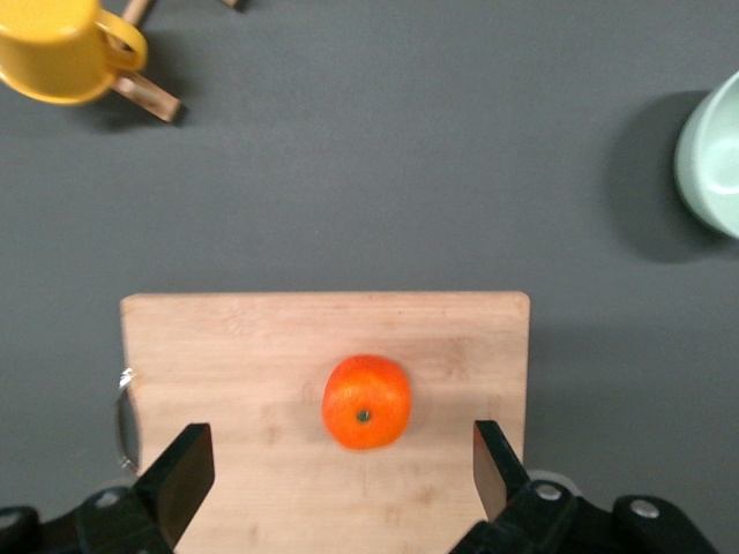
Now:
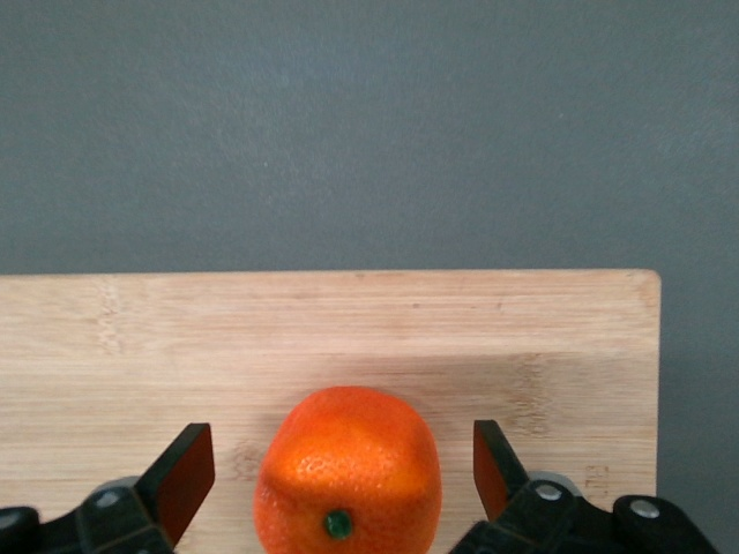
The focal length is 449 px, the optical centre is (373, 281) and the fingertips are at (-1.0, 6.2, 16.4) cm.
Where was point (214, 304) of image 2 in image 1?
[291, 311]
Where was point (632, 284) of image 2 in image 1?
[513, 301]
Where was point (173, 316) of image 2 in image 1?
[269, 318]
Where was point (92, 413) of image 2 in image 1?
[225, 368]
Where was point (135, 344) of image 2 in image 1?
[248, 333]
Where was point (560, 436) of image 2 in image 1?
[475, 380]
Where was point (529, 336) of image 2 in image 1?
[459, 328]
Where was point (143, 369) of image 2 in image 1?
[253, 346]
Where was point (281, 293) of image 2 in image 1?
[327, 306]
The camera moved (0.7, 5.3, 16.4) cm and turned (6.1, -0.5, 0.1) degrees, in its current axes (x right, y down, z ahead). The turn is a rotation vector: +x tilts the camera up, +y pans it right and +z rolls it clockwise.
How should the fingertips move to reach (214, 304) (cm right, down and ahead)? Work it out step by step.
Same point in image 1: (291, 311)
Lens distortion: small
Corrected for the turn = (291, 311) rotated by (-6.1, 0.5, -0.1) degrees = (294, 360)
Shift in x = 294 - 214 = 80 px
Pixels from centre = 294 - 373 = -79 px
Depth = (focal length * move right - pixels from centre * move ahead) / shift = (449 * 0.7 - (-79) * 16.4) / 80 = (314.3 - (-1295.6)) / 80 = 1609.9 / 80 = 20.1 cm
Right of the camera = (x - centre x) * depth / focal length = (214 - 373) * 20.1 / 449 = -7.1 cm
Down from the camera = (y - centre y) * depth / focal length = (304 - 281) * 20.1 / 449 = 1.0 cm
Offset = (right, down, depth) - fingertips = (-7.1, 1.0, 20.1) - (-1.0, 6.2, 16.4) = (-6.1, -5.2, 3.7) cm
Between the fingers? no
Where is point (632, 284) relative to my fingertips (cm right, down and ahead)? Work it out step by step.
Same point in image 1: (513, 301)
Lens distortion: small
Corrected for the turn = (513, 301) rotated by (-6.1, 0.5, -0.1) degrees = (519, 349)
Shift in x = 519 - 632 = -113 px
Pixels from centre = 519 - 373 = 146 px
Depth = (focal length * move right - pixels from centre * move ahead) / shift = (449 * 0.7 - 146 * 16.4) / (-113) = (314.3 - 2394.4) / (-113) = -2080.1 / (-113) = 18.4 cm
Right of the camera = (x - centre x) * depth / focal length = (632 - 373) * 18.4 / 449 = 10.6 cm
Down from the camera = (y - centre y) * depth / focal length = (284 - 281) * 18.4 / 449 = 0.1 cm
Offset = (right, down, depth) - fingertips = (10.6, 0.1, 18.4) - (-1.0, 6.2, 16.4) = (11.6, -6.1, 2.0) cm
Between the fingers? no
